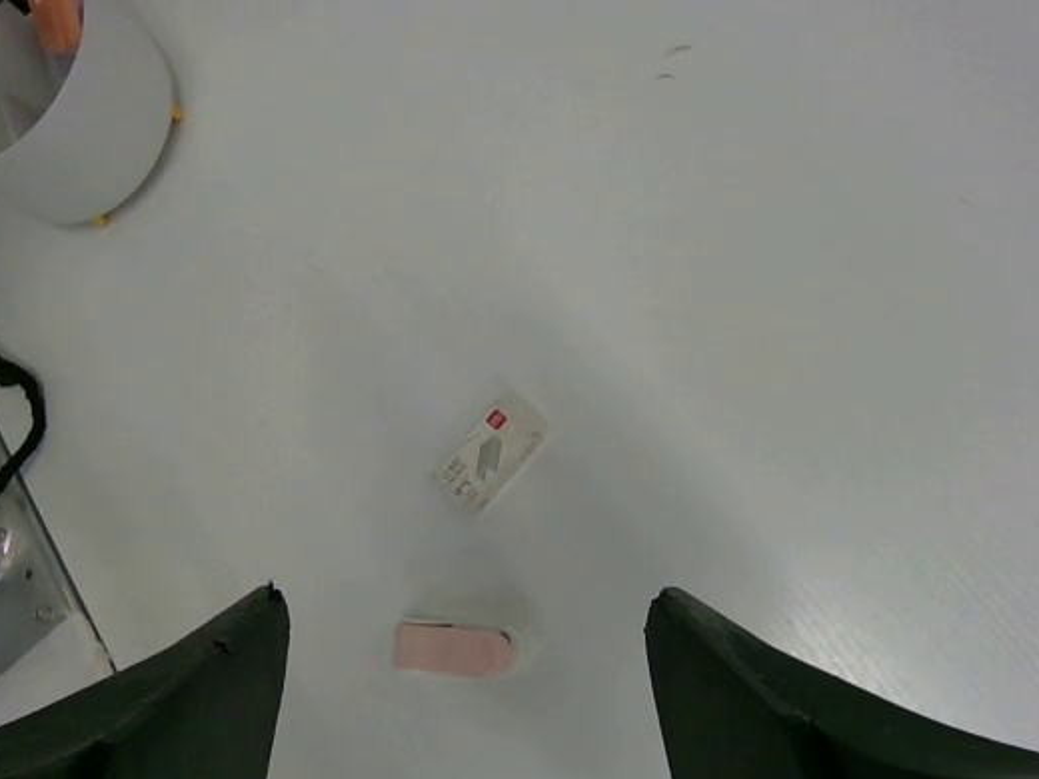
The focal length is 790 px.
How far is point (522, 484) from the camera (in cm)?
41.4
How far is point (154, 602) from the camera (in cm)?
47.4
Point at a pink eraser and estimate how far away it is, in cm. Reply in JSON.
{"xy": [430, 648], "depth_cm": 38.2}
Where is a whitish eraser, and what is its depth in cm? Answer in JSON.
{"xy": [504, 438], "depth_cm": 40.7}
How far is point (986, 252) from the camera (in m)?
0.363
